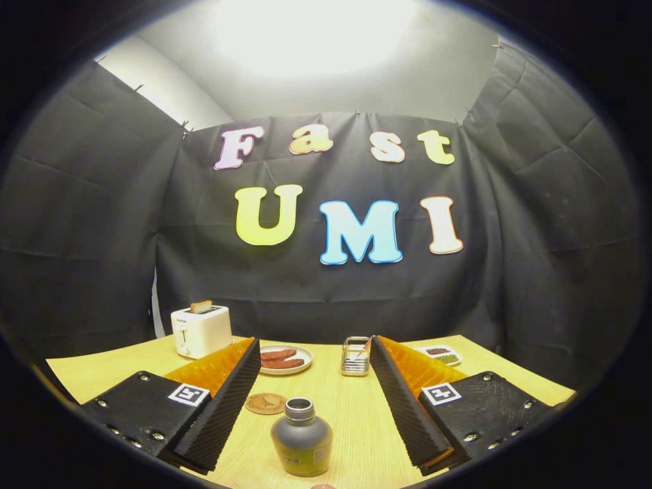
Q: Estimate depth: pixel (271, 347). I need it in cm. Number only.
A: 62.8
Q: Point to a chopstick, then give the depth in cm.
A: Not found
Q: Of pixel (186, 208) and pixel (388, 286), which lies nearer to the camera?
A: pixel (388, 286)
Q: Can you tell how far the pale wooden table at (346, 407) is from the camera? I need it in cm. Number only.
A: 32.6
